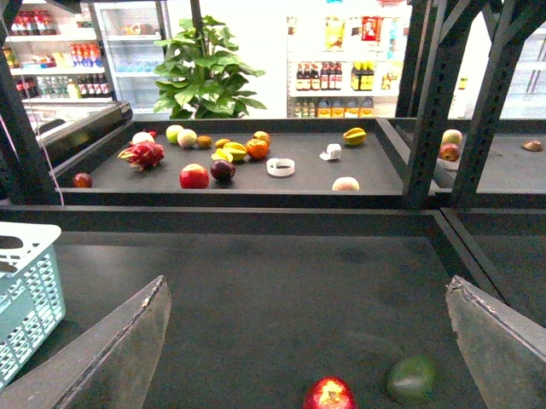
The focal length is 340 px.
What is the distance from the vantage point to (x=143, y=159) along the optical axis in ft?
4.09

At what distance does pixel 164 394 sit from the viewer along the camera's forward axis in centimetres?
52.5

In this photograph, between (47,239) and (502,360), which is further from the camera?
(47,239)

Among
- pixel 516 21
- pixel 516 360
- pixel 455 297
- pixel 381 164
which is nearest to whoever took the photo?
pixel 516 360

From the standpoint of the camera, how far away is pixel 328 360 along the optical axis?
56.6cm

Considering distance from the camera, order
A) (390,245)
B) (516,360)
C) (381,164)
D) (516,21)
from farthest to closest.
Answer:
(381,164) → (390,245) → (516,21) → (516,360)

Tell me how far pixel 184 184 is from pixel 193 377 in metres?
0.67

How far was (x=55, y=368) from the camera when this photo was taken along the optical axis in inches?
2.62

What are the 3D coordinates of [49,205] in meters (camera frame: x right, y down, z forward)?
(-0.622, -0.008, 0.934)

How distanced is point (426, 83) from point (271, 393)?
0.68 meters

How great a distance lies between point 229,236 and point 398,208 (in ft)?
1.49

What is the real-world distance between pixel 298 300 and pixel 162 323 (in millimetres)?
617

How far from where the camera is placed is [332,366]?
1.821ft

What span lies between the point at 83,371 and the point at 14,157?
1.06 meters

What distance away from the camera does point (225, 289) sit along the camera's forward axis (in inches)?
28.19

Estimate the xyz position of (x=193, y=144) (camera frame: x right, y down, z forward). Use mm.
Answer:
(-340, -273, 1441)

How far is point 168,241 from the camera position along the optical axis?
0.87 m

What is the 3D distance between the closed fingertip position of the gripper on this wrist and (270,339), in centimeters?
54.9

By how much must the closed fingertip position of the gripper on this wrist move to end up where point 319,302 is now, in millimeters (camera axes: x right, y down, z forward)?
(84, 165, 574)

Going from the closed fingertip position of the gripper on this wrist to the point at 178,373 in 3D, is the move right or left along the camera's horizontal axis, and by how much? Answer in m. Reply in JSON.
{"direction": "left", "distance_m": 0.163}

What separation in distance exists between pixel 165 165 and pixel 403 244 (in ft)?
2.94

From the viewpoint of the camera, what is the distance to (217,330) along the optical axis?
0.63 m

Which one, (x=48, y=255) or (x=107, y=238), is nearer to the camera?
(x=48, y=255)

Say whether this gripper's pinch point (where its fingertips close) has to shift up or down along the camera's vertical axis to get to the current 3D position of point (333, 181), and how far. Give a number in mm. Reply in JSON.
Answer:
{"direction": "up", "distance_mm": 113}

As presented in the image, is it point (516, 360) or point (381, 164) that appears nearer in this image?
point (516, 360)

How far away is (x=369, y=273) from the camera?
2.424 ft

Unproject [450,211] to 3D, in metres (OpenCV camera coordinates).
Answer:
(0.444, 0.008, 0.849)
